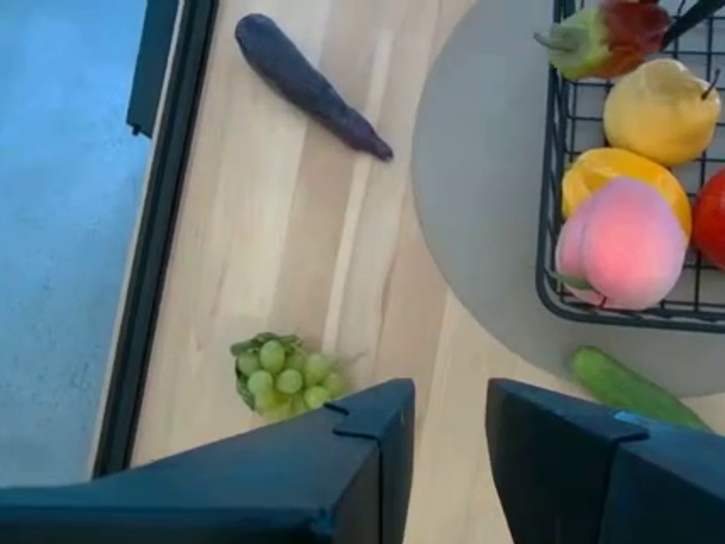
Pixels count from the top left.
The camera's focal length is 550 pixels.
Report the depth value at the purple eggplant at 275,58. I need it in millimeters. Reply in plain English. Looking through the camera, the purple eggplant at 275,58 is about 442 mm away.
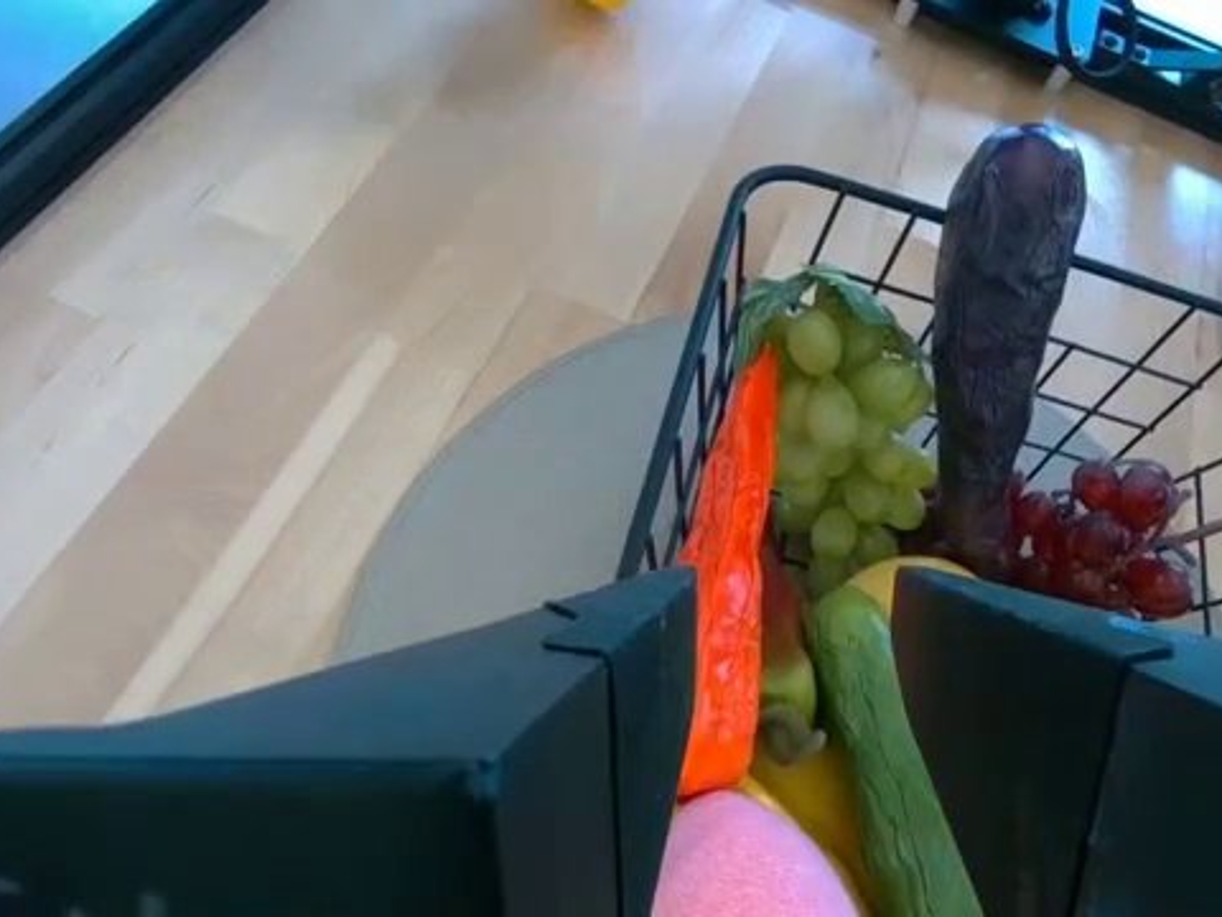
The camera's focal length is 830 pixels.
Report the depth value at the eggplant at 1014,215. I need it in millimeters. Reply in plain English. Looking through the camera, the eggplant at 1014,215 is about 239 mm away.
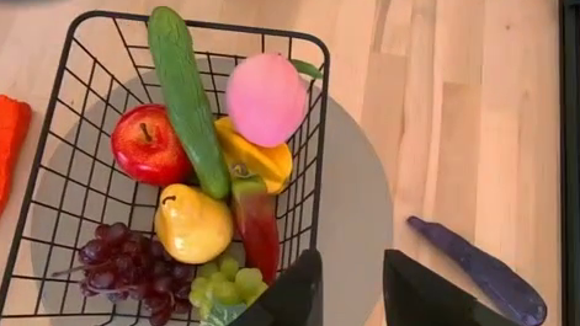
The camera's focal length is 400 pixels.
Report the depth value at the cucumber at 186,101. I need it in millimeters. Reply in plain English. Looking through the camera, the cucumber at 186,101 is about 338 mm away.
